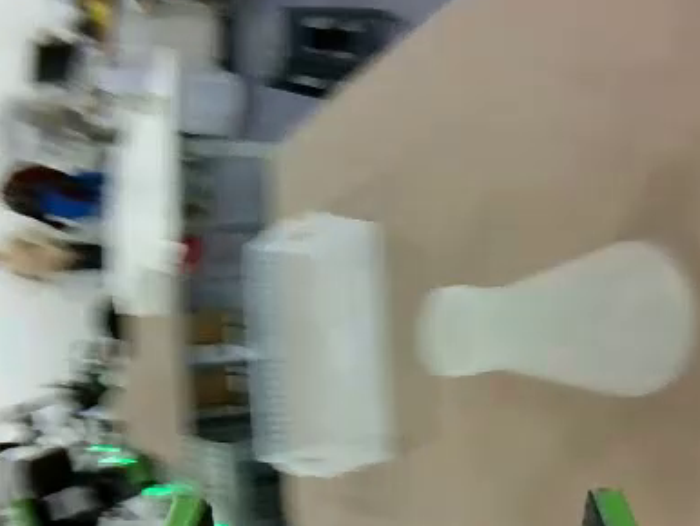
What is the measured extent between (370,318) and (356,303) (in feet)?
0.080

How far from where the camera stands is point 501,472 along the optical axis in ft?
1.768

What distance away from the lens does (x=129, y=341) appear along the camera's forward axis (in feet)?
7.773

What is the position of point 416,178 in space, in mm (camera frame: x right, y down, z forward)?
(67, -87, 666)

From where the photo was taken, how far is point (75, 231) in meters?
4.709

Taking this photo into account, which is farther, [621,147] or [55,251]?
[55,251]

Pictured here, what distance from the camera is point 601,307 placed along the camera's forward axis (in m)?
0.351

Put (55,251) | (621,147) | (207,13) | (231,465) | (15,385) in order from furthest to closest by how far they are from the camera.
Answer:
(55,251) > (15,385) > (207,13) > (231,465) > (621,147)

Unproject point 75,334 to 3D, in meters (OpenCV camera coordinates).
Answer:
(-2.108, 0.513, 4.697)

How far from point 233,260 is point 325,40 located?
1.975 meters

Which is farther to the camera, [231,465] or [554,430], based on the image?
[231,465]

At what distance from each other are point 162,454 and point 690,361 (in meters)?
1.809

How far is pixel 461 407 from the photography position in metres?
0.592

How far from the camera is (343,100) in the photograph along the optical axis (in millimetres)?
815

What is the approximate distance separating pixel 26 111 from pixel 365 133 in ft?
14.883

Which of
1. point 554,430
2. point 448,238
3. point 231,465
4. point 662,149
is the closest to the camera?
point 662,149

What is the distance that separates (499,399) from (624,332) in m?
0.209

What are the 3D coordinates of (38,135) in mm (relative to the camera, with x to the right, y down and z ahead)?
(-2342, -1002, 4518)

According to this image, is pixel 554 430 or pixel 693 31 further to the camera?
pixel 554 430

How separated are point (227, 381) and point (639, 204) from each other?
11.162 ft

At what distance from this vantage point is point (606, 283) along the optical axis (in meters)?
0.361

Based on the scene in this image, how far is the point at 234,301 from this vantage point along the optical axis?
432.3 centimetres

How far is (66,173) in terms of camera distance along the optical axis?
4399 millimetres
